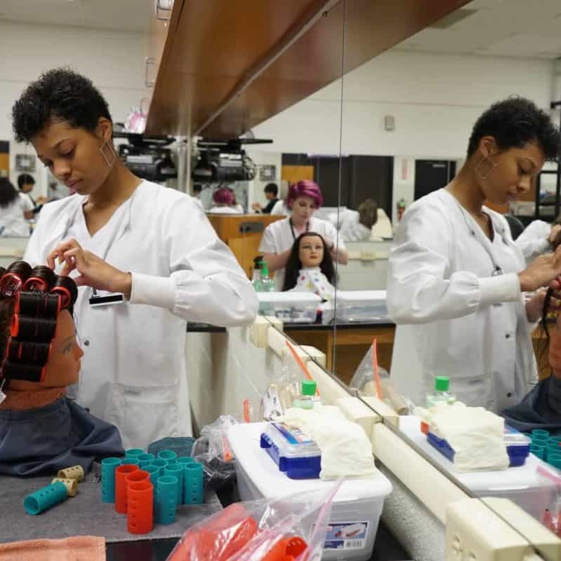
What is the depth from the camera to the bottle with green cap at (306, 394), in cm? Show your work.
Opposite edges: (307, 379), (307, 409)
Actual span parallel to the image plane ≈ 6.8 cm
Apparent span = 409 − 379 = 30 px
Focal length ≈ 680 px
Depth = focal length × actual span ÷ apparent span = 680 × 6.8 ÷ 30 = 154.1 cm
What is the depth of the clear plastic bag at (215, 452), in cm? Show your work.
Opposite edges: (220, 415), (217, 490)
Actual span parallel to the image plane ≈ 16.8 cm
Apparent span = √((220 − 217)² + (490 − 415)²) = 75 px
Depth = focal length × actual span ÷ apparent span = 680 × 16.8 ÷ 75 = 152.3 cm
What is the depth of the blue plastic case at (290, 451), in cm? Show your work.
Opposite edges: (262, 431), (320, 477)
Actual span parallel to the image plane ≈ 12.7 cm
Apparent span = √((320 − 262)² + (477 − 431)²) = 74 px
Depth = focal length × actual span ÷ apparent span = 680 × 12.7 ÷ 74 = 116.7 cm
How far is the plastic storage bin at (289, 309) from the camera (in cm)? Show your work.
Opposite edges: (258, 307), (321, 307)
Actual span parallel to the image plane ≈ 29.5 cm
Apparent span = 321 − 258 = 63 px
Depth = focal length × actual span ÷ apparent span = 680 × 29.5 ÷ 63 = 318.4 cm
